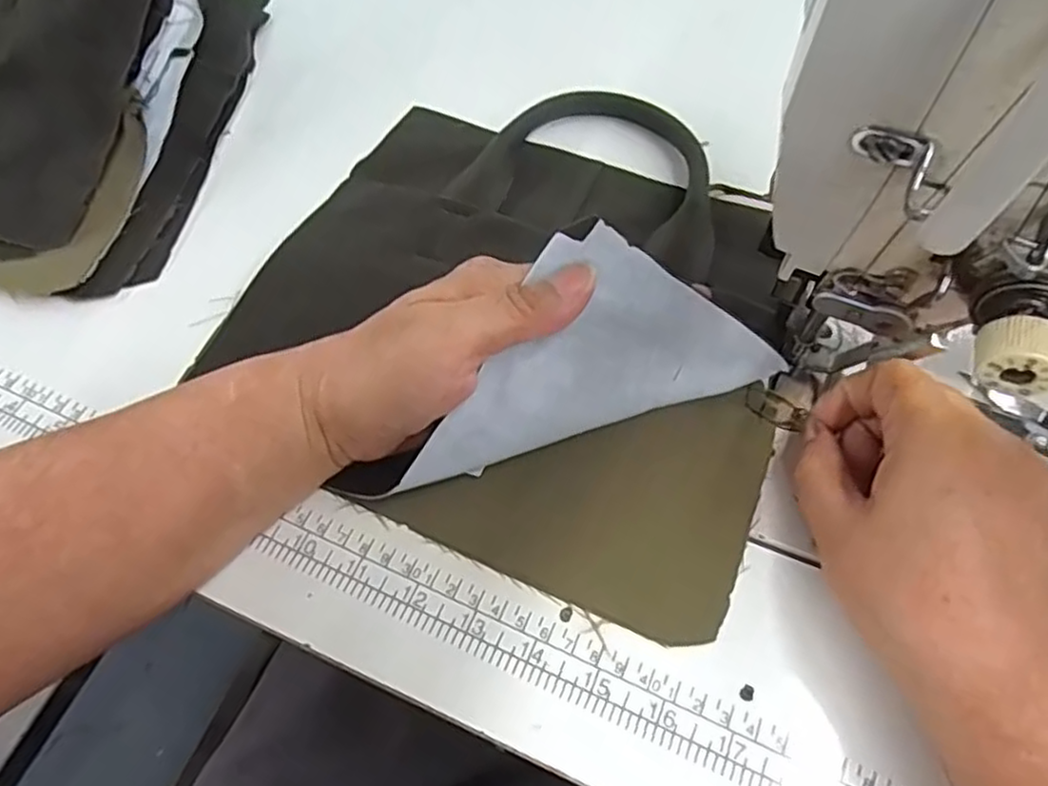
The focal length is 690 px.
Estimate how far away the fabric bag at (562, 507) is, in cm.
30.4
